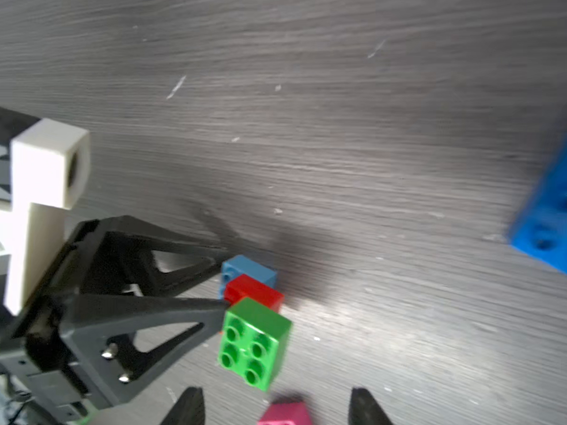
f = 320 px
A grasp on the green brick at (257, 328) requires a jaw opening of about 35 mm.
